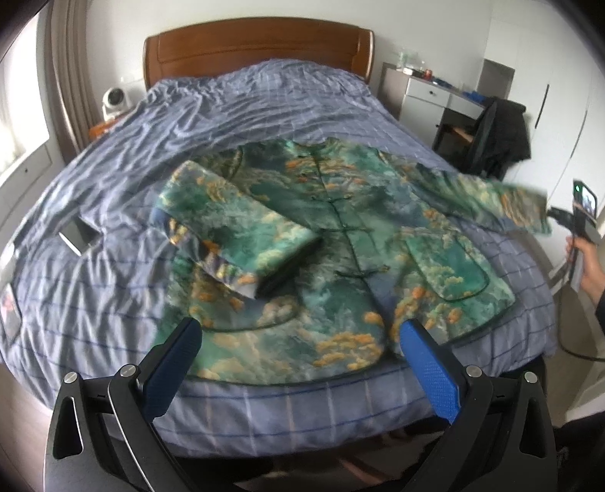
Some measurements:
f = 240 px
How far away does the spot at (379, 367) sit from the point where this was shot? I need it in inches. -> 10.6 inches
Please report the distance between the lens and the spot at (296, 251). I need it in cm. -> 32.2 centimeters
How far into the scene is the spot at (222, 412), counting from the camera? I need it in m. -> 0.227 meters
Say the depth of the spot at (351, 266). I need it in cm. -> 33.8 centimeters
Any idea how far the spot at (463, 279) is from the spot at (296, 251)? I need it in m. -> 0.284 meters
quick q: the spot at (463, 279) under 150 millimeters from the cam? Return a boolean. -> false
